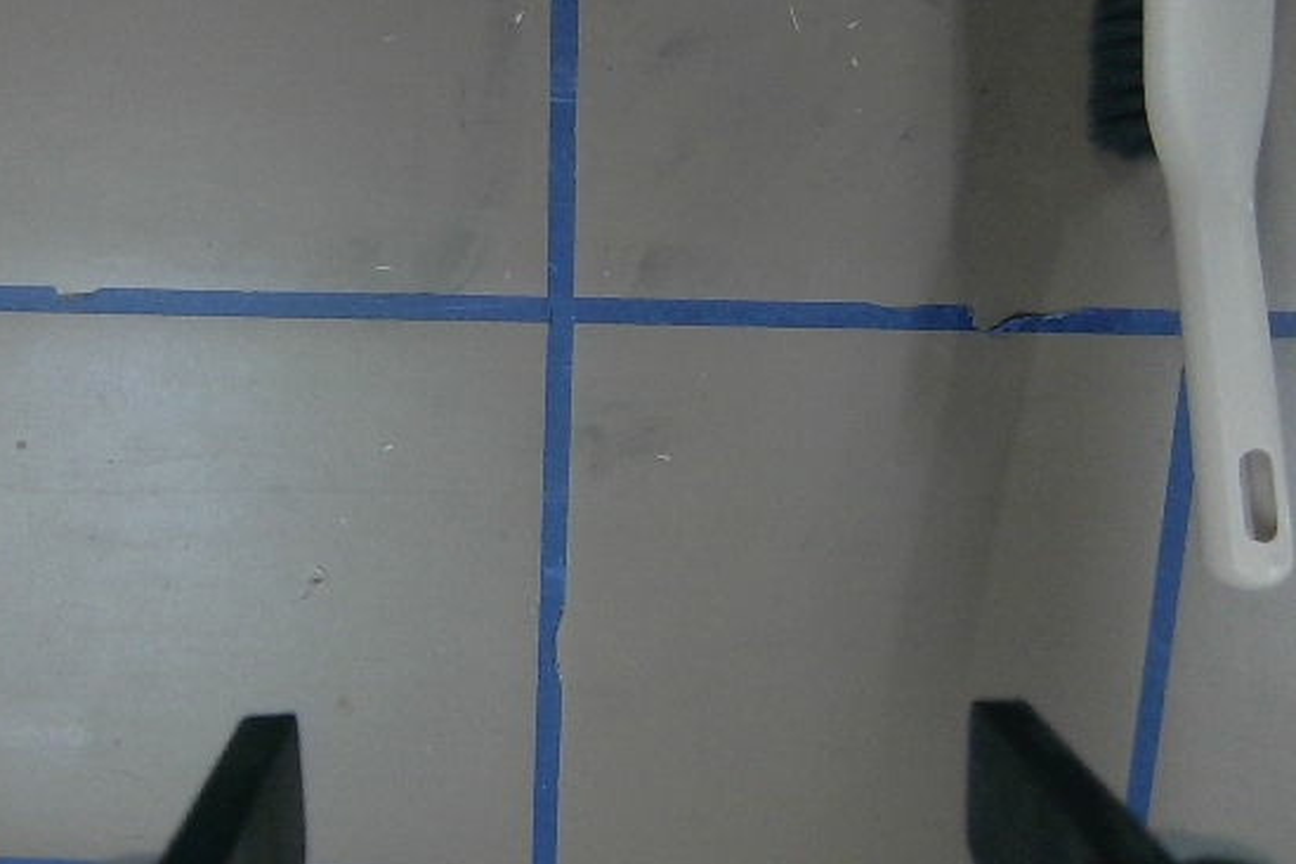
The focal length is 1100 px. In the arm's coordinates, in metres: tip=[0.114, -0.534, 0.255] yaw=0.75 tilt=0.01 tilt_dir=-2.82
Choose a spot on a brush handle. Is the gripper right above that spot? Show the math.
Brush handle: pixel (1226, 322)
Spot straight below the gripper: (590, 423)
Gap right in the image ≈ 0.195 m
Gap up in the image ≈ 0.042 m
Image right, in the arm's axes = (cos(yaw), sin(yaw)) = (cos(0.75), sin(0.75)) = (0.732, 0.682)
Image up, in the arm's axes = (-sin(yaw), cos(yaw)) = (-0.682, 0.732)
Move = gap right · image right + gap up · image up = 0.195 · (0.732, 0.682) + 0.042 · (-0.682, 0.732) = (0.114, 0.164) m
Goal = tip + move = (0.114, -0.534) + (0.114, 0.164) = (0.228, -0.370) m
Length of the move = √(0.114² + 0.164²) = 0.200 m
Lined up (within 0.02 m)? 0.200 ≥ 0.02, so no
